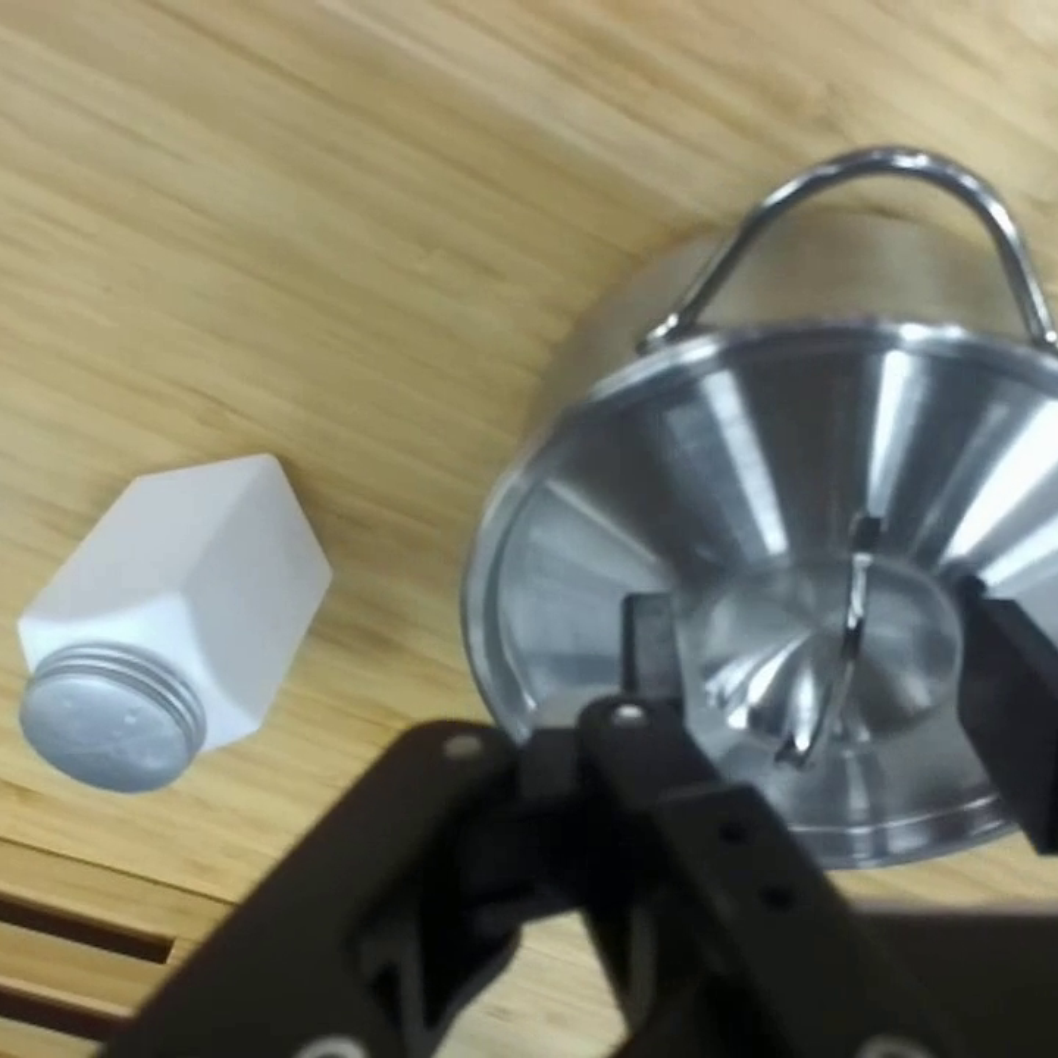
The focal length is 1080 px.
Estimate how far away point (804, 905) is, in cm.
8.6
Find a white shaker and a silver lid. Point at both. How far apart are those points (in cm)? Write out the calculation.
White shaker: pixel (168, 619), depth: about 19.2 cm
Silver lid: pixel (109, 707), depth: about 18.7 cm
Difference across the image: about 1.7 cm
Depth difference = 19.2 - 18.7 = 0.5 cm
Total distance = sqrt(difference across the image^2 + depth difference^2) = sqrt(1.7^2 + 0.5^2) = 1.8 cm
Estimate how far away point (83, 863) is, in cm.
33.8
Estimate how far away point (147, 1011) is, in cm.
8.2
